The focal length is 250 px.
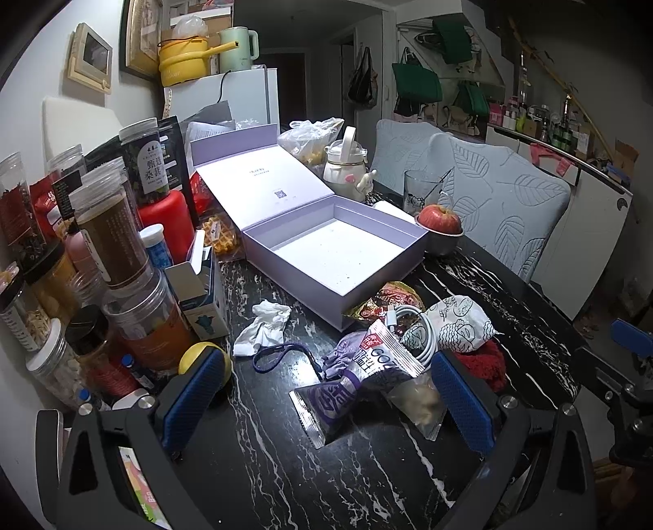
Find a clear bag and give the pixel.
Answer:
(416,402)

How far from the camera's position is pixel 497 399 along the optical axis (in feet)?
0.211

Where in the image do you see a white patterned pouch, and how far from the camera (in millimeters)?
[457,324], 208 millimeters

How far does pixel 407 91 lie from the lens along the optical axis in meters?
1.503

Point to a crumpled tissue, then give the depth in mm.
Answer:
(265,322), 296 mm

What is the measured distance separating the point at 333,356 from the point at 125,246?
9.11 inches

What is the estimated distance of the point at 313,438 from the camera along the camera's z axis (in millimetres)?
200

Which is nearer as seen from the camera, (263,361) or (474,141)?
(263,361)

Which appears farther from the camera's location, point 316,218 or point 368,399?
point 316,218

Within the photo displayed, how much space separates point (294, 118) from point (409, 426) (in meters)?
4.082

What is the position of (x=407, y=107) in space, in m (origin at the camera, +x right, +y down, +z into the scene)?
(0.680, -1.408, 1.662)

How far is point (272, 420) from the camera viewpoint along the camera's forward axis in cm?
21.5

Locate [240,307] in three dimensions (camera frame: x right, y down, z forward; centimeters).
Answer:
(-12.1, 4.5, 34.0)

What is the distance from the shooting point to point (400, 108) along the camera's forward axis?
1674 millimetres

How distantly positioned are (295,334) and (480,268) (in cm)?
35.1

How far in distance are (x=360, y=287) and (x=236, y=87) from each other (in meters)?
1.058

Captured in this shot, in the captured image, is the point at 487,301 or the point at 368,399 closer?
the point at 368,399

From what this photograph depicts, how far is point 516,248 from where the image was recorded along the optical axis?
0.490 metres

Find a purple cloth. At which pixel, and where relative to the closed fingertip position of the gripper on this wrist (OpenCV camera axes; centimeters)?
[343, 351], offset (1.9, 4.3, 11.9)

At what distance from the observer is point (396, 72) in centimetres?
143.5

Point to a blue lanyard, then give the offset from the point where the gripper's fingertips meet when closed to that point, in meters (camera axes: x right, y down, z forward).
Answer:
(282, 355), offset (-0.050, 0.057, 0.146)

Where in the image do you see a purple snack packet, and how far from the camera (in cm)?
(347, 387), 18.8 cm

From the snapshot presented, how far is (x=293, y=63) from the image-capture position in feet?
9.020
